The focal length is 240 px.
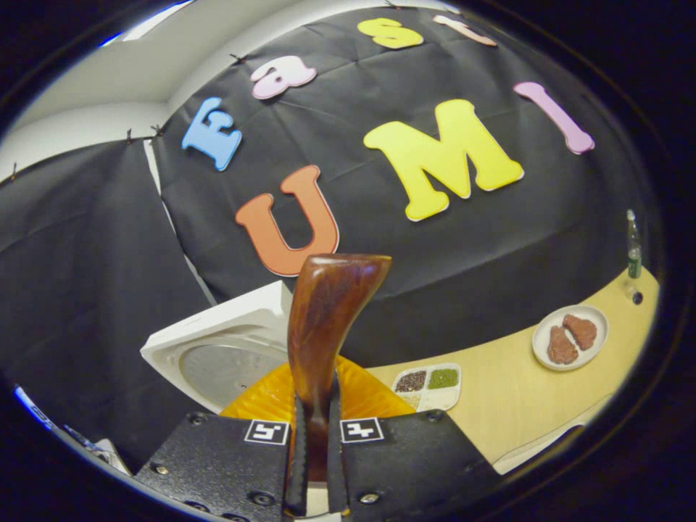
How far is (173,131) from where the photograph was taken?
0.676 metres

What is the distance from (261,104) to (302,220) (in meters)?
0.517

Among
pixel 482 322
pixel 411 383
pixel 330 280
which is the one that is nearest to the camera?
pixel 330 280

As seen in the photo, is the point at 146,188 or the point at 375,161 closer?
the point at 375,161

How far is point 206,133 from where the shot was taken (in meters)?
0.659

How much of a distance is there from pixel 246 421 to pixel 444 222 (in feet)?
1.910

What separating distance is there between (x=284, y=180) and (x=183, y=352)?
58.9cm

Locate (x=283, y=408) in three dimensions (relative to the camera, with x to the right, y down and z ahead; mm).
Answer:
(-25, 73, 80)

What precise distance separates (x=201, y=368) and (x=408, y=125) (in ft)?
2.351

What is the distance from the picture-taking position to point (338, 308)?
0.080 metres

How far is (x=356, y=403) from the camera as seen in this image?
86 mm

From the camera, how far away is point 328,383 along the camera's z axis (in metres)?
0.091

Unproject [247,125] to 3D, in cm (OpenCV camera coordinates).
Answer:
(-32.4, -54.1, 62.3)

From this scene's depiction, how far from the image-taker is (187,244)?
29.07 inches

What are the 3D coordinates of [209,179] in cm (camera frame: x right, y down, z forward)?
(-49.0, -34.5, 69.3)

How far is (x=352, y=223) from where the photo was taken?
605mm

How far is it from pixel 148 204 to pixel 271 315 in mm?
960

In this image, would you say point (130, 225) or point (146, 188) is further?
point (146, 188)

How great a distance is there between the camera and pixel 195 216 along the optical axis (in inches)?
28.47

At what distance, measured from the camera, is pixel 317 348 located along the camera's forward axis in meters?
0.084

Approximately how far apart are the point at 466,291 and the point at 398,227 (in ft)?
0.848

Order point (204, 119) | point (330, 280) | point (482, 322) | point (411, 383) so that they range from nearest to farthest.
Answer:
point (330, 280), point (411, 383), point (482, 322), point (204, 119)

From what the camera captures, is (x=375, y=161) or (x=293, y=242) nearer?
(x=375, y=161)
